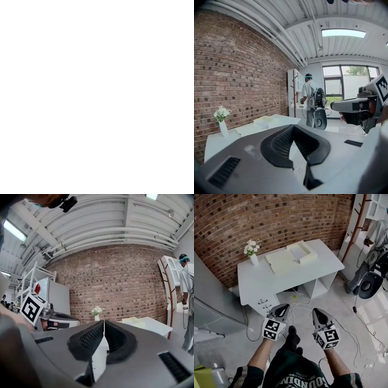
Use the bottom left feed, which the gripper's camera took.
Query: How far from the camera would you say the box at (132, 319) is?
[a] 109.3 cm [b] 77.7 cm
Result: b
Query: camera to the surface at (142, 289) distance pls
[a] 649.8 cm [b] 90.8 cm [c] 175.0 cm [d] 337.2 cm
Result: b
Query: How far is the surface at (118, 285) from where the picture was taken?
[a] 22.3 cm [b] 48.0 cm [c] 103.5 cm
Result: c
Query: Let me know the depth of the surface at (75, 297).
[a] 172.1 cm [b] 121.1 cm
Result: b
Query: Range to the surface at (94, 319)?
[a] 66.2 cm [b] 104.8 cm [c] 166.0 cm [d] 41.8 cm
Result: b
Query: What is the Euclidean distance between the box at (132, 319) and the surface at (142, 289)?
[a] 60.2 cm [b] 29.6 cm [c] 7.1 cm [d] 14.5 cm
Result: a
